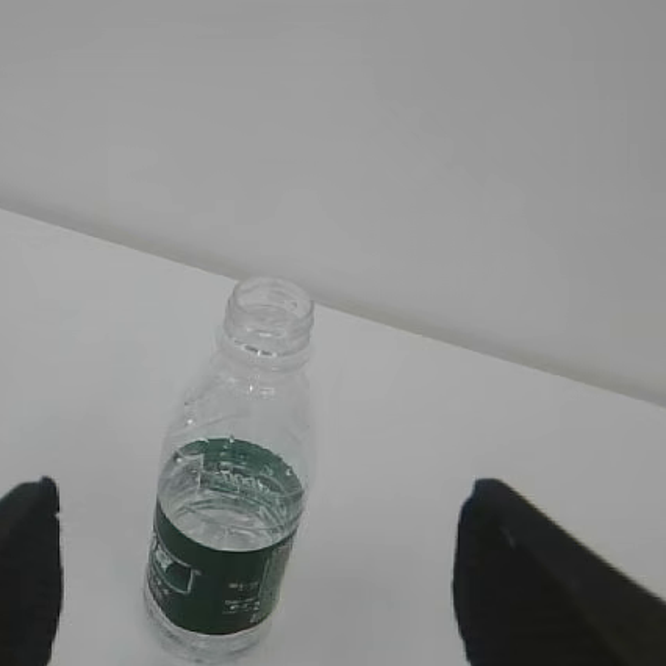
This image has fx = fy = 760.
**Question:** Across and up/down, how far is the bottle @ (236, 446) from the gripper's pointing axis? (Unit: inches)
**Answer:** To line the gripper up with the bottle @ (236, 446) in its own frame, it should move 0.2 in left and 2.8 in down.

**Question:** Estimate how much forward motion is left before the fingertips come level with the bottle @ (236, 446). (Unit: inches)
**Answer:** Along the gripper's pointing direction, the bottle @ (236, 446) lies ahead of the fingertips by 5.3 in.

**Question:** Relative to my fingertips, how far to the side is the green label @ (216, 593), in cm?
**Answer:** Compared with the fingertips, the green label @ (216, 593) sits off to the side by 1.3 cm left.

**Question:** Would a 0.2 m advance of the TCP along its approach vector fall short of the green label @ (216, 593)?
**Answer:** no

